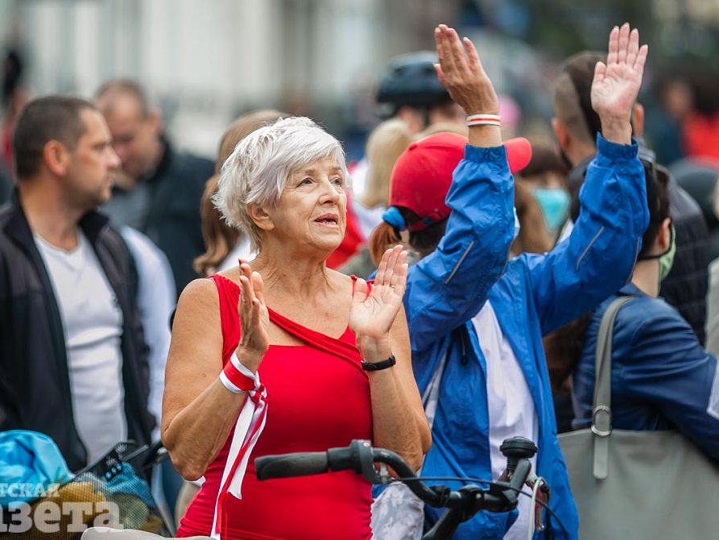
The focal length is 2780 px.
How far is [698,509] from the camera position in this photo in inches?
352

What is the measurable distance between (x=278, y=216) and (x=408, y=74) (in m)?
6.35

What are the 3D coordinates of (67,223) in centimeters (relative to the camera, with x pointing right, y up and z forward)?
(-120, 19, 1141)

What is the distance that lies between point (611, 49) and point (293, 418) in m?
2.11

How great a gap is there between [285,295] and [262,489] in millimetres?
664

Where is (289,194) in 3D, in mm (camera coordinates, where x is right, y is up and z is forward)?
(-195, 208, 7707)

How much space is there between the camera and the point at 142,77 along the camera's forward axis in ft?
154

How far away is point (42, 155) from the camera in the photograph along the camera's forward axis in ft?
38.0

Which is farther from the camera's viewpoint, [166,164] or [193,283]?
[166,164]

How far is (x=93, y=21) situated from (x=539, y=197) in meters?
29.3

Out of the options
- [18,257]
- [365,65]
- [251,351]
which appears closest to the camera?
[251,351]

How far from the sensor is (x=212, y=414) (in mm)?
7137

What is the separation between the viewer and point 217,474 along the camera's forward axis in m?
7.48

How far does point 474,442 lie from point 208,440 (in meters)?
1.33

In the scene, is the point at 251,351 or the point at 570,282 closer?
the point at 251,351

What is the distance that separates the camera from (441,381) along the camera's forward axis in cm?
847

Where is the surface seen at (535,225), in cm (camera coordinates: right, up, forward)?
(73, 18, 1154)

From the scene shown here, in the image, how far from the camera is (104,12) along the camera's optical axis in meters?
44.6

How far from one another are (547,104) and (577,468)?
47951 mm

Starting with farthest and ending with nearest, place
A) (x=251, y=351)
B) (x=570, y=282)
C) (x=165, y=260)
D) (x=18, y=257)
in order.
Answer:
(x=165, y=260)
(x=18, y=257)
(x=570, y=282)
(x=251, y=351)

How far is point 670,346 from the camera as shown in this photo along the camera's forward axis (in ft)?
29.9

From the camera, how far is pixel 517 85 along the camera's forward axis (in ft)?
235

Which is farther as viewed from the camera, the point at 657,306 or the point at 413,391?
the point at 657,306
